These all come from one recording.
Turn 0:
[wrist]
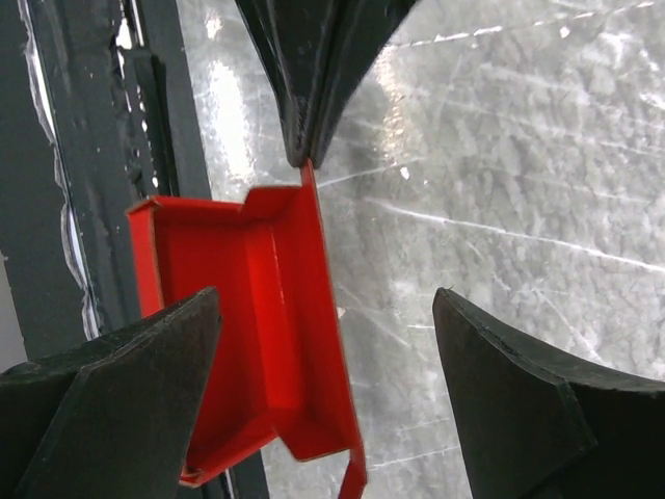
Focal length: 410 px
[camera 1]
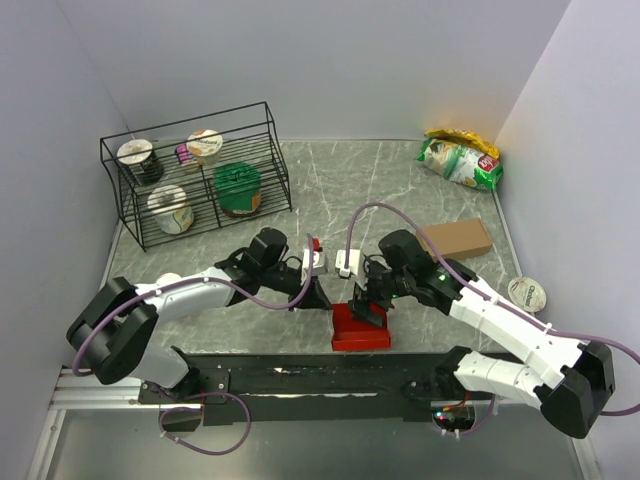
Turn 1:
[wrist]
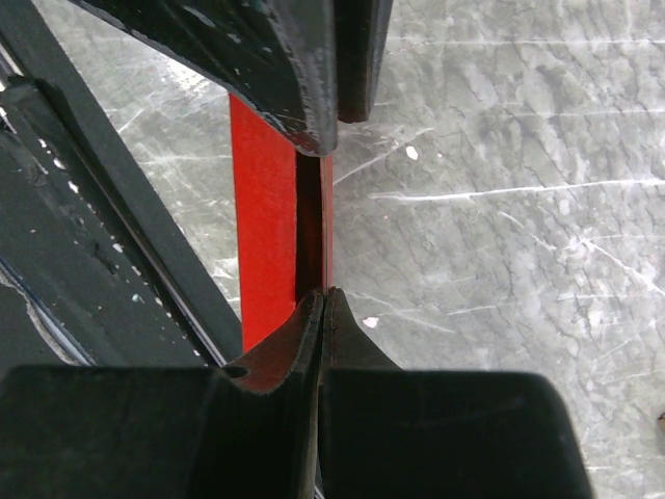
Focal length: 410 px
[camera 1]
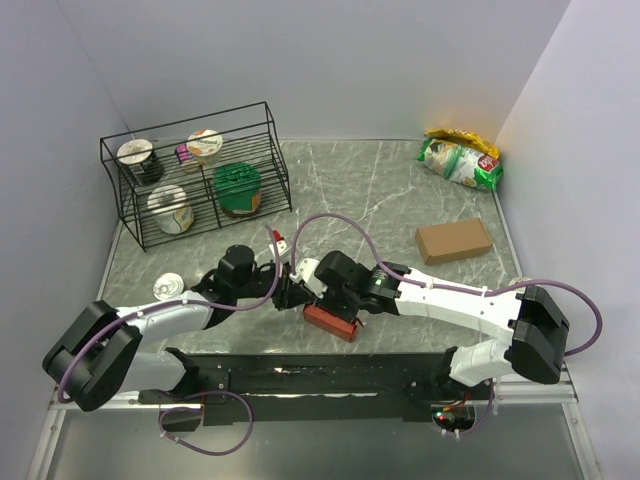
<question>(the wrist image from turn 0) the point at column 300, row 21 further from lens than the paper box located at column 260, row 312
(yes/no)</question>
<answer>no</answer>
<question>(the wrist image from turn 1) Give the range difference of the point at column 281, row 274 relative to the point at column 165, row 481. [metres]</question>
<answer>0.114 m</answer>
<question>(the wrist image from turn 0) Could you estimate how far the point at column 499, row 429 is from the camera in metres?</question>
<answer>0.087 m</answer>
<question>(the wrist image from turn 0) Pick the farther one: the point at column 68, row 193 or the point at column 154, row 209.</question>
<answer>the point at column 68, row 193</answer>
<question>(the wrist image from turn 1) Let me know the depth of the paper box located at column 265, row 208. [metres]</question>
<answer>0.136 m</answer>
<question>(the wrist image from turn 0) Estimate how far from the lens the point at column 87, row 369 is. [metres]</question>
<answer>0.075 m</answer>
